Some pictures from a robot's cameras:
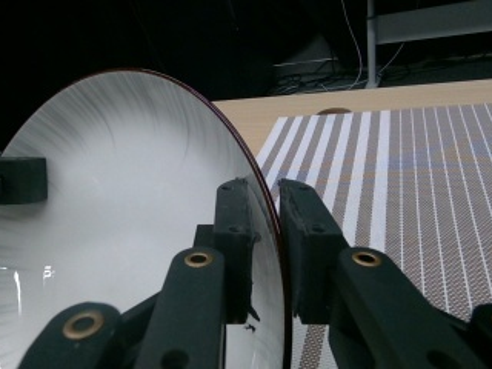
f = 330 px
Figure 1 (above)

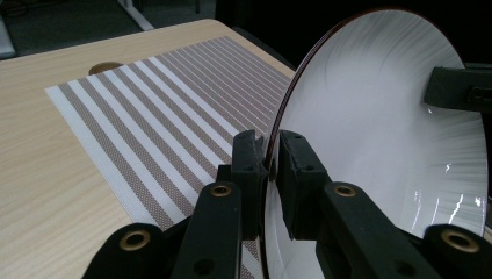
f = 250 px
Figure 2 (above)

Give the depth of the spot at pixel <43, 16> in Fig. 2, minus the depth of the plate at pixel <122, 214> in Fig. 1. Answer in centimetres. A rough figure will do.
143 cm

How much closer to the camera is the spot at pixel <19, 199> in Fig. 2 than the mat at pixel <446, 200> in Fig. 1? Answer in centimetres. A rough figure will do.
7 cm

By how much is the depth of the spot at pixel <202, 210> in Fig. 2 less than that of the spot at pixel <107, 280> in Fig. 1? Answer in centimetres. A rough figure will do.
10 cm

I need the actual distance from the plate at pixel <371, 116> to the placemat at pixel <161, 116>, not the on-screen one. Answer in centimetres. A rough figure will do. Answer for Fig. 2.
23 cm

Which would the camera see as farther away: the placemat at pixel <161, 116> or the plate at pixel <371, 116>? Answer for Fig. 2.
the placemat

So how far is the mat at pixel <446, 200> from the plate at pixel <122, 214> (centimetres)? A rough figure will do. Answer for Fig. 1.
26 cm

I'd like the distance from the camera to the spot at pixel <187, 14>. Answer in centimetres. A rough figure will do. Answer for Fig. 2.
197 cm

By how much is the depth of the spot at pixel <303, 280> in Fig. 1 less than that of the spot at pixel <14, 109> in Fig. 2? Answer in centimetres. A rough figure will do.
20 cm

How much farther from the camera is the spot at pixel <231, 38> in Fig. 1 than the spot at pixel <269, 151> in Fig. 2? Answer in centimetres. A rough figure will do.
161 cm

